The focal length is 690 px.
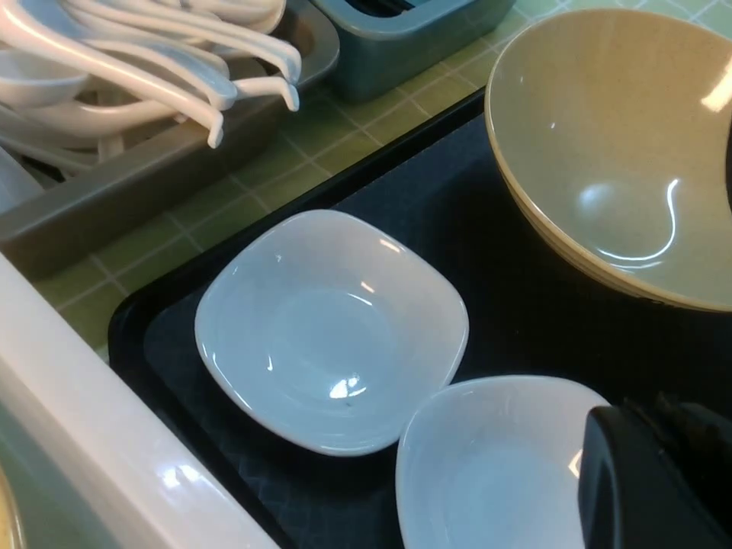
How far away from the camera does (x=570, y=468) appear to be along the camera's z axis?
34.7 cm

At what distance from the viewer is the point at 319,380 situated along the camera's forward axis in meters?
0.36

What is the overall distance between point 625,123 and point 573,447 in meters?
0.23

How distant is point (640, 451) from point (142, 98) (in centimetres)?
30.4

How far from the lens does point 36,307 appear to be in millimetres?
212

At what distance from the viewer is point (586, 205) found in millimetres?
447

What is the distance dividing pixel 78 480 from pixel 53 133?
8.46 inches

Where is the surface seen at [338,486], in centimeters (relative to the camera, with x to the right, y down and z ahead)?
(-1.3, 10.2, 33.3)

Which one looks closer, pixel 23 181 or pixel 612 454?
pixel 612 454

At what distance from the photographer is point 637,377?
15.11 inches

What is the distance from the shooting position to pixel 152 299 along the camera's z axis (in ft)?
1.23

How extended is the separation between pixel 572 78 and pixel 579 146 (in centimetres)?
4.4

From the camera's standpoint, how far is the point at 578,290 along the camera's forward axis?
0.41 meters

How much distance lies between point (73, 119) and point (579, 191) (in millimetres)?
304

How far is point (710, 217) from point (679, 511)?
40.2 centimetres

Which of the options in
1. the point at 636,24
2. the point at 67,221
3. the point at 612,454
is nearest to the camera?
the point at 612,454

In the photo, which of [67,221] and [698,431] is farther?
[67,221]

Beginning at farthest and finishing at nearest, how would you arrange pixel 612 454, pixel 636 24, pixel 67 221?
pixel 636 24, pixel 67 221, pixel 612 454

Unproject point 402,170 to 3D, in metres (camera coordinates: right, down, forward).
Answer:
(0.024, -0.068, 0.448)

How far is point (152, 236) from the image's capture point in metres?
0.40

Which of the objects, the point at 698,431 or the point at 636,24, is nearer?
the point at 698,431

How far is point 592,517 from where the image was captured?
0.352ft

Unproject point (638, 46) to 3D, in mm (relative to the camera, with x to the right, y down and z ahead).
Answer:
(176, -147, 443)
